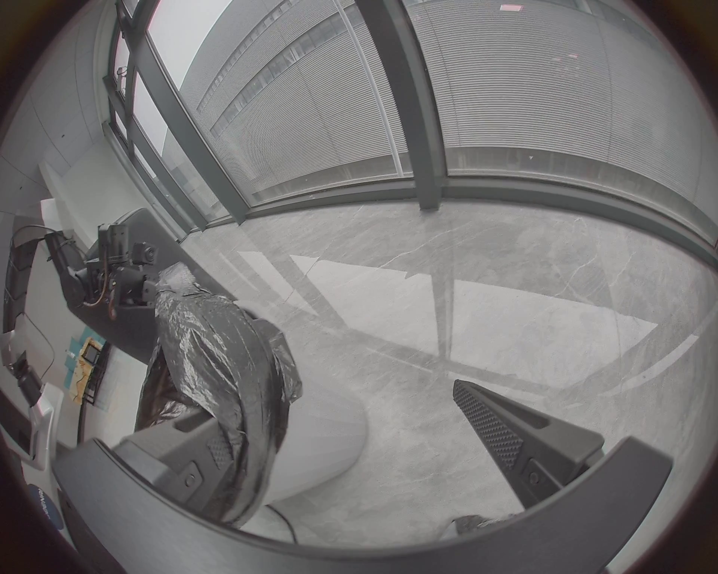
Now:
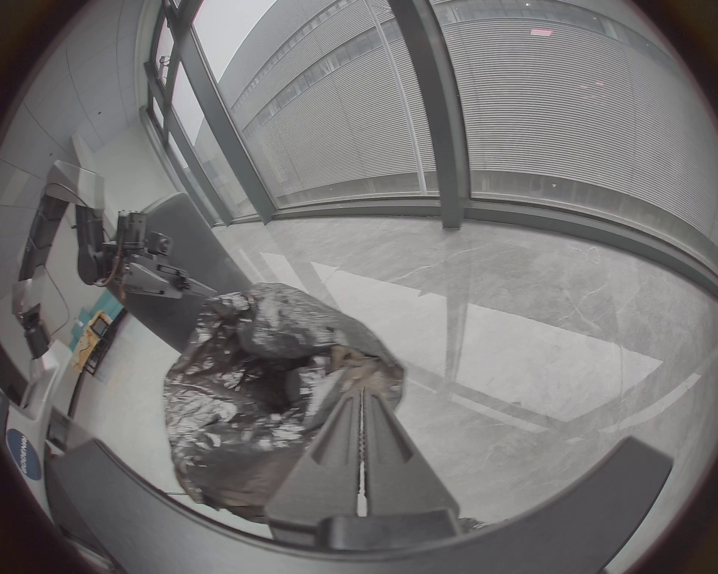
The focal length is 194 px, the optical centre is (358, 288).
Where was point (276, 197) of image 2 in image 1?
[249, 195]
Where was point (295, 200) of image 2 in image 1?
[269, 195]
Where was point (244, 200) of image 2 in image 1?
[216, 202]
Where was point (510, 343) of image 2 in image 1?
[500, 327]
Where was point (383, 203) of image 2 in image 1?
[358, 190]
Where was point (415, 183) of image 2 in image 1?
[391, 165]
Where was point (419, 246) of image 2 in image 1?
[398, 232]
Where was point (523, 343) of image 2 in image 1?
[514, 325]
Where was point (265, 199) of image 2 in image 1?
[237, 199]
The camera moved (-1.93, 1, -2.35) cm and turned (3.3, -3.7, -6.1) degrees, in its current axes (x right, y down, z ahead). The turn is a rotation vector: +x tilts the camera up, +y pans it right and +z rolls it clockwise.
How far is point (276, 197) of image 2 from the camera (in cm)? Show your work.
Same point in image 1: (249, 195)
Lens distortion: too large to triangulate
Estimated depth ≈ 139.4 cm
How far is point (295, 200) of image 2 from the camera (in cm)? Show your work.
Same point in image 1: (269, 195)
Lens distortion: too large to triangulate
Estimated depth ≈ 128.9 cm
